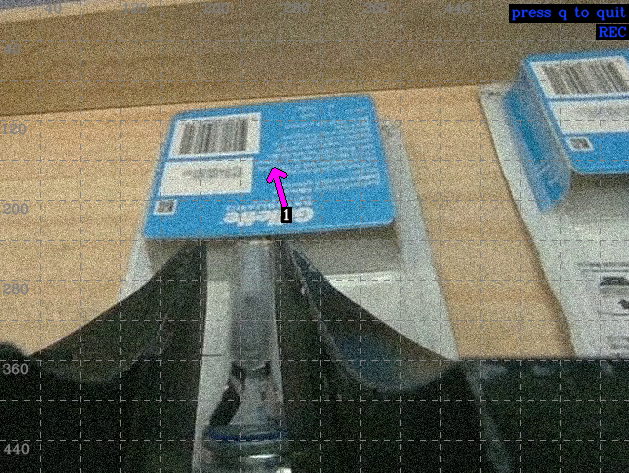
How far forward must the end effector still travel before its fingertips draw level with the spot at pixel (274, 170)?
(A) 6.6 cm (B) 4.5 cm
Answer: B
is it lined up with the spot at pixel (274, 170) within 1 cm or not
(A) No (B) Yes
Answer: A
